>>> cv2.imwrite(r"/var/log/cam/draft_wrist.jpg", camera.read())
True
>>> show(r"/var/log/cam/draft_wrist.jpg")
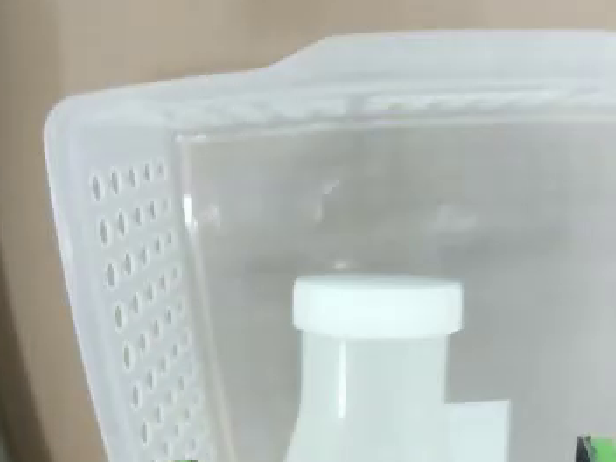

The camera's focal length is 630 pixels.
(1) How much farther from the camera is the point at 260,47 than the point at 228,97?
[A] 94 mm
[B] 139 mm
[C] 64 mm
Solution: C
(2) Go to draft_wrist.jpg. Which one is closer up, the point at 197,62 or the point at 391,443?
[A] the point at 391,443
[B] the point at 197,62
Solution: A
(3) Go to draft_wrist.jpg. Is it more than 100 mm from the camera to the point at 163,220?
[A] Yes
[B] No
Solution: A
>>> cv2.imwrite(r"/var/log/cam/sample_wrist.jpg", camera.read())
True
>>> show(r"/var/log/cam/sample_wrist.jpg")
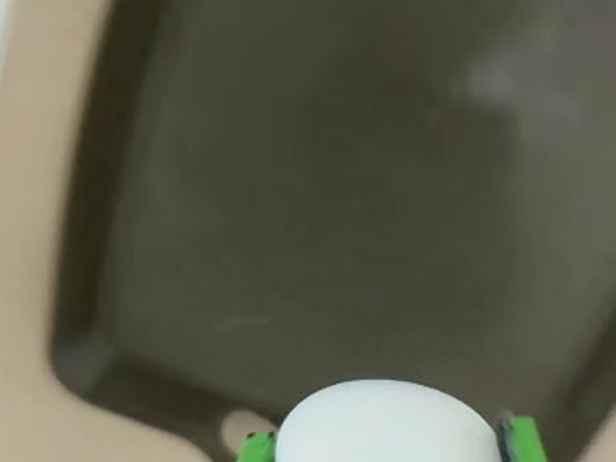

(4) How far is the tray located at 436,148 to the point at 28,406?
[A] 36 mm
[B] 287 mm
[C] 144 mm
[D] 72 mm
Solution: B
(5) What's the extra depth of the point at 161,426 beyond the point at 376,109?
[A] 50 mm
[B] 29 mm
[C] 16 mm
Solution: A
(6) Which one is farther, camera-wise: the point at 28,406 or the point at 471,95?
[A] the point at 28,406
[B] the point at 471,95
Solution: A
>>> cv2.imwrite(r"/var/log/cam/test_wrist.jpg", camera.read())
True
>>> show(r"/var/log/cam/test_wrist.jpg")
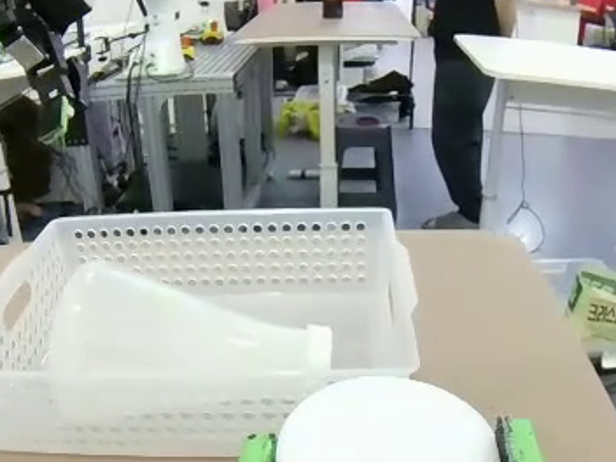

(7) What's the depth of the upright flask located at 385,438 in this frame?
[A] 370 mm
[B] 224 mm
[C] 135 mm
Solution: C
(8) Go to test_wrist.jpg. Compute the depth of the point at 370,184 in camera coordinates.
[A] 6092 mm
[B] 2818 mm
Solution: B
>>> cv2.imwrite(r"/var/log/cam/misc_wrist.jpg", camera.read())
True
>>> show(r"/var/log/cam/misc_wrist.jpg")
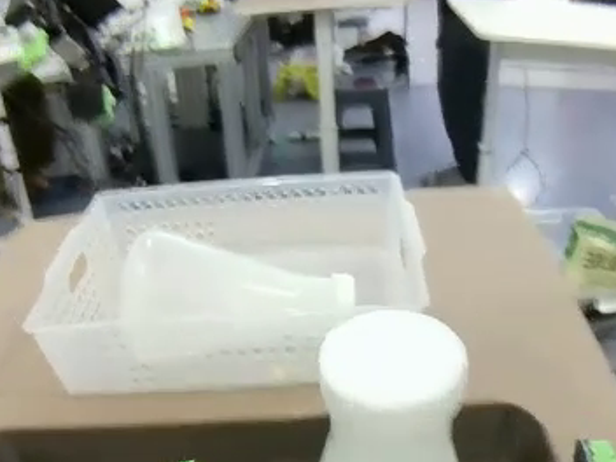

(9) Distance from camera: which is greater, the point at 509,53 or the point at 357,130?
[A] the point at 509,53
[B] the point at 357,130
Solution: B
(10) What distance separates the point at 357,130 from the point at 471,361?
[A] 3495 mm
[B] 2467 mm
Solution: B
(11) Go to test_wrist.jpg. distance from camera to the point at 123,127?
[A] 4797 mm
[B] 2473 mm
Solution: B
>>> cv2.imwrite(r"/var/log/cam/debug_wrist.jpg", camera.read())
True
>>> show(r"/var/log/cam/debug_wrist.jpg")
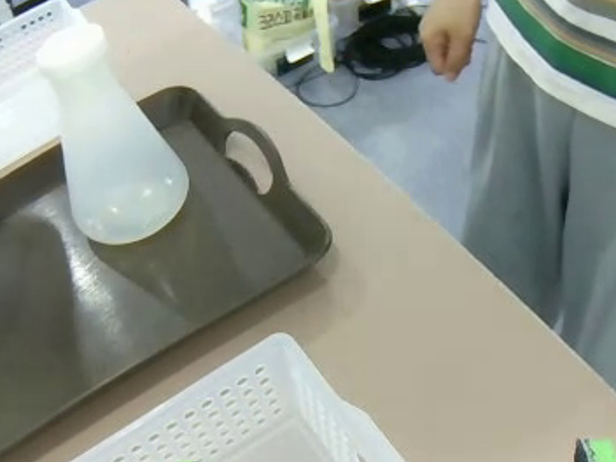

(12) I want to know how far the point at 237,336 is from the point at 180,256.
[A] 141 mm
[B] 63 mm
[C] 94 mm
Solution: C
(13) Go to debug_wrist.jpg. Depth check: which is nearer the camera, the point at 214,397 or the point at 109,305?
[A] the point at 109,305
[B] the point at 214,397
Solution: B
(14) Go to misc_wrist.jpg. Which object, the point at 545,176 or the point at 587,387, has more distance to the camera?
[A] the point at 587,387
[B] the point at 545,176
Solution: B
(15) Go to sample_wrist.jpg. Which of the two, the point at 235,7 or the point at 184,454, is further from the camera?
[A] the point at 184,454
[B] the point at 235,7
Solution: A
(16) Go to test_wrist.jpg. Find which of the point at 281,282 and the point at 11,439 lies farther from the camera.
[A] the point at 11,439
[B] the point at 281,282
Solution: B
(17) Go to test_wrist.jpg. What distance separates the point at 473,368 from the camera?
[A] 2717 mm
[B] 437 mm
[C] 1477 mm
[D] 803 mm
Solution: B
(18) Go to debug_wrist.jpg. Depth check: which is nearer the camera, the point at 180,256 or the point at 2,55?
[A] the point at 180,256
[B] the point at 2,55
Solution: A
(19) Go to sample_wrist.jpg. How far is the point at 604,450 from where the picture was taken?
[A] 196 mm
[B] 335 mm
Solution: B
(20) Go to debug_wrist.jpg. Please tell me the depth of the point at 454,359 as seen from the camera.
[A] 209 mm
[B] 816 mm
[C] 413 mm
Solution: C
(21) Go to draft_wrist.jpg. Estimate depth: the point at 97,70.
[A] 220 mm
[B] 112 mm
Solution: A
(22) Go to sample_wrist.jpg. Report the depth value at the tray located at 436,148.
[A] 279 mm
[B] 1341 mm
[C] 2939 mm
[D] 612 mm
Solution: A
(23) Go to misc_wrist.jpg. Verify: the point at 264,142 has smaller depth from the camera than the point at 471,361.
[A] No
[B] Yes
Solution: A
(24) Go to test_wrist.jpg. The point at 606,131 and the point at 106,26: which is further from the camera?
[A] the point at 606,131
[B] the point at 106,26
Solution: A
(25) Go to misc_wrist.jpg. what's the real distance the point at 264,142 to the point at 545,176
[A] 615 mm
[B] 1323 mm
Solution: B
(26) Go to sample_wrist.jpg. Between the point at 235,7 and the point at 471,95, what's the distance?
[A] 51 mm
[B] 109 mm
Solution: B
